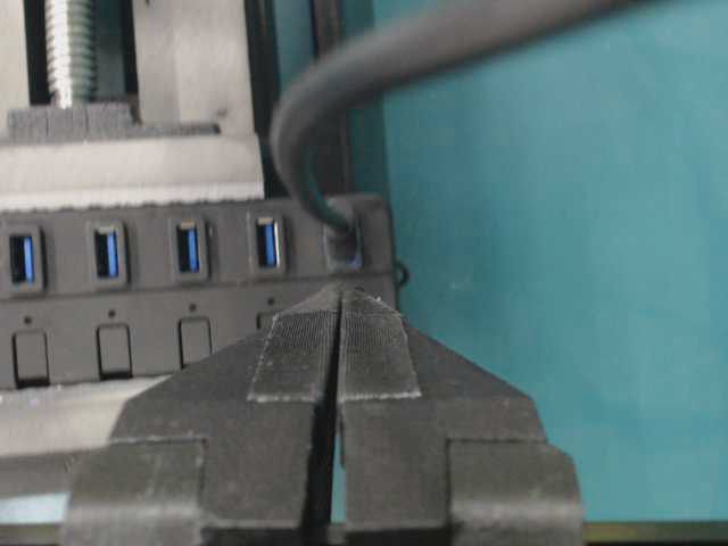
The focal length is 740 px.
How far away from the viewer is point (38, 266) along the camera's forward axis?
18.8 centimetres

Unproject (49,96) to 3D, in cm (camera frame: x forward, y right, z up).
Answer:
(22.9, -9.7, 5.8)

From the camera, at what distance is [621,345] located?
0.27m

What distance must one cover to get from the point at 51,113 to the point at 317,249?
0.08 meters

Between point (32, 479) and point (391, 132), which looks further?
point (391, 132)

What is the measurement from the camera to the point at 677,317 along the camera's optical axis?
0.899 ft

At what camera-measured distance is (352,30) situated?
263 mm

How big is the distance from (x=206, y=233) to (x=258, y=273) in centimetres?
1.7

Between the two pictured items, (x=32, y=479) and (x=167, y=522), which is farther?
(x=32, y=479)

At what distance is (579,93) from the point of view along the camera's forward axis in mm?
272

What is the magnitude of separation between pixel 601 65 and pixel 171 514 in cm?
24.6

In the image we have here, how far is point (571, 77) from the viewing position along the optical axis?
0.27 metres

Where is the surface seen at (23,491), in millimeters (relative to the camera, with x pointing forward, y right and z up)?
(195, -89, -55)

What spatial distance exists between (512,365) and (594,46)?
12.2 cm

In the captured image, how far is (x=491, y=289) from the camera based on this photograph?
264mm

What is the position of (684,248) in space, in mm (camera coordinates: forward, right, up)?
(276, 121, 13)

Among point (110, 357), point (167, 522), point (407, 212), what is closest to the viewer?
point (167, 522)

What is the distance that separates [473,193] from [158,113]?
0.366ft

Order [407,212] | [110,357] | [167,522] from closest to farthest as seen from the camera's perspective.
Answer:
[167,522] → [110,357] → [407,212]

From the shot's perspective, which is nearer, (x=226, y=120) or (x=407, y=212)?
(x=226, y=120)

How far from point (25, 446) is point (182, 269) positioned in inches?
2.35

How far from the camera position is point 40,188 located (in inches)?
7.57

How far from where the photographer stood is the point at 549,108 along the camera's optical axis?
0.27 meters
